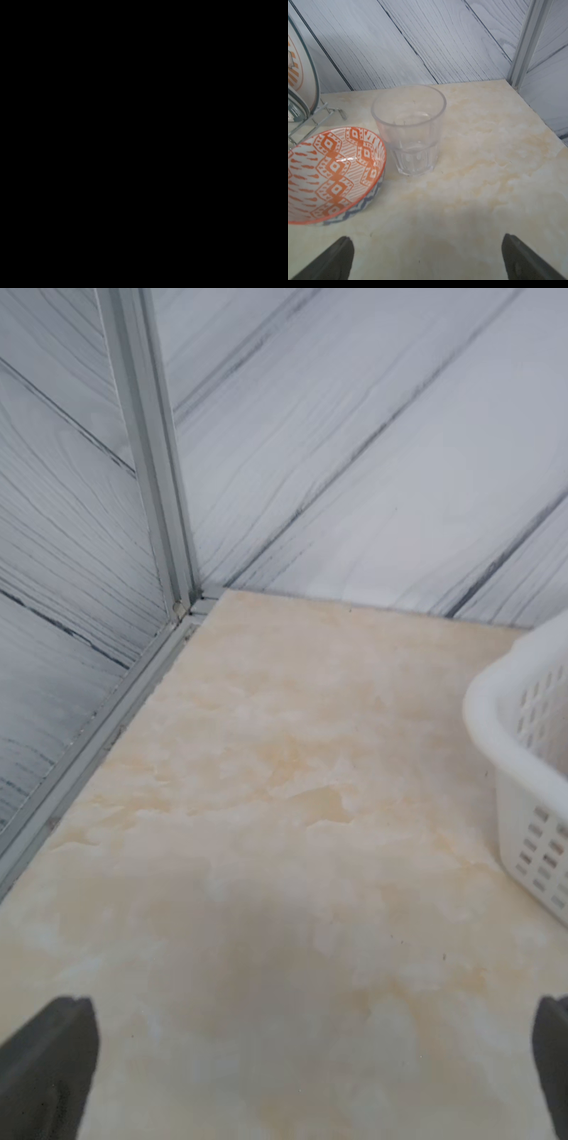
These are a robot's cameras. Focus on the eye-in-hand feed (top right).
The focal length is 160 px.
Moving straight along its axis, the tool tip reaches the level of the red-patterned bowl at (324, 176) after 9.6 cm.
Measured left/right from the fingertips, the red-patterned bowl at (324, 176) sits 13.2 cm left.
